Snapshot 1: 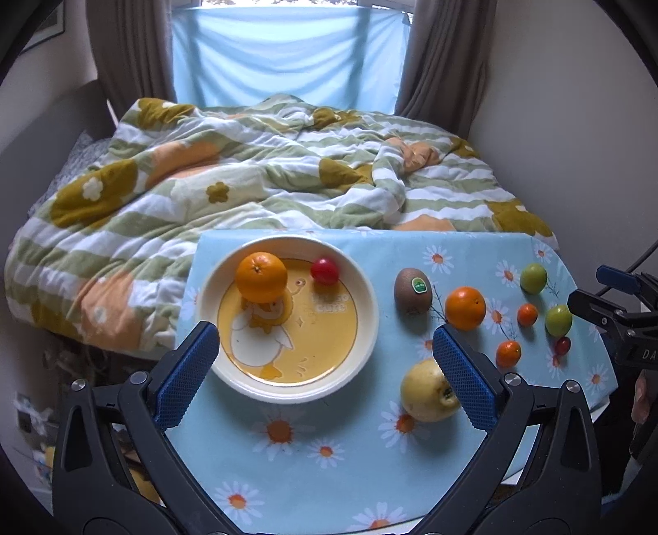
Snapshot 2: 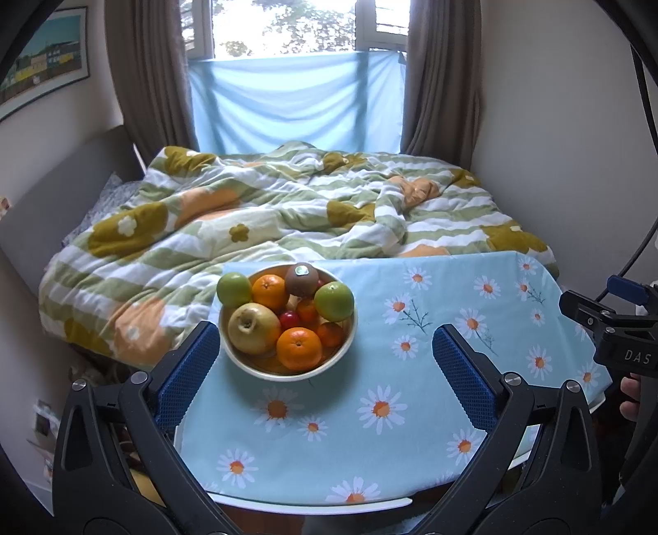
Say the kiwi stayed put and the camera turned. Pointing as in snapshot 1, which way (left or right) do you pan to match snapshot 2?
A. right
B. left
A.
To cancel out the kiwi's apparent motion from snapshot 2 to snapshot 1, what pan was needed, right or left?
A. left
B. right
B.
